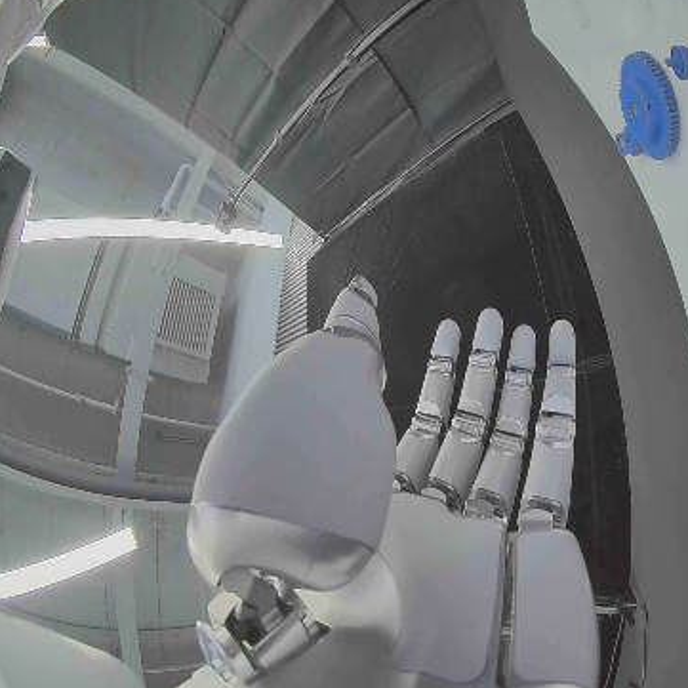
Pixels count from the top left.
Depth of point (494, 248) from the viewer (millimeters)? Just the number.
729
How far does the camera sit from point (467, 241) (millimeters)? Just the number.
798
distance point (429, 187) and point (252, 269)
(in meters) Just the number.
1.698
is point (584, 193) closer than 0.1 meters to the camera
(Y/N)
N
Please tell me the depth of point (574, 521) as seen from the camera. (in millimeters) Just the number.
495
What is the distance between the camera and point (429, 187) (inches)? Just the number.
37.4
